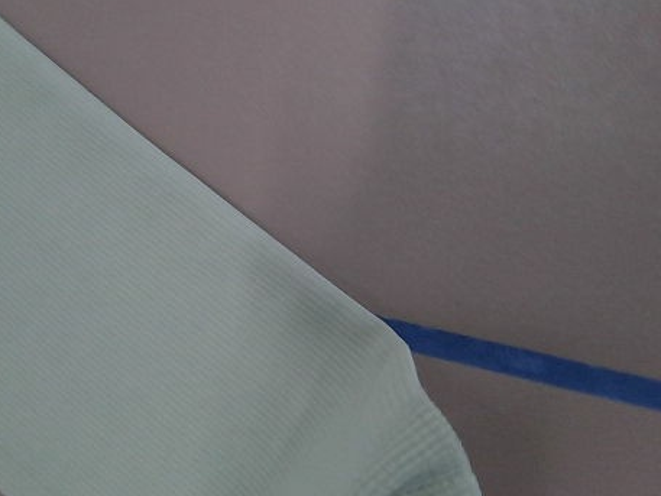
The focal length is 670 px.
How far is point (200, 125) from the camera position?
0.836 feet

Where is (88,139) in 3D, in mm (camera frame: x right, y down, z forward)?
(-95, -43, 259)

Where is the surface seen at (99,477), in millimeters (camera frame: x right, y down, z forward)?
(-88, 87, 247)

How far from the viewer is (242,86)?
0.254m

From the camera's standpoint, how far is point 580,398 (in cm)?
23.1

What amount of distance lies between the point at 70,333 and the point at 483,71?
0.182 meters

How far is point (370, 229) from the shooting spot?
0.244 m

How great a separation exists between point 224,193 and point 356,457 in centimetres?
10.8

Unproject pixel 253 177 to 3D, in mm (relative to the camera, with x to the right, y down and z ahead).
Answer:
(-29, -27, 251)

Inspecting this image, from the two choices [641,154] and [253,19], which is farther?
[253,19]

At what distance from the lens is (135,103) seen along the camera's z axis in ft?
0.849

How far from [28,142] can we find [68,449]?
122 millimetres

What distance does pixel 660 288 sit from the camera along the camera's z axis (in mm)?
230

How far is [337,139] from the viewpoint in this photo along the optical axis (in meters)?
0.248

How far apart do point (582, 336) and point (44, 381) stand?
19.9 centimetres

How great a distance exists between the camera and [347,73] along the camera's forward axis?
24.9 cm

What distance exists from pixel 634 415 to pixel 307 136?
149 mm

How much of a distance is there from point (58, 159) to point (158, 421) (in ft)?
0.360

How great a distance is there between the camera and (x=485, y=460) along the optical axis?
0.233 meters

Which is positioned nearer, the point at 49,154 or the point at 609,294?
the point at 609,294
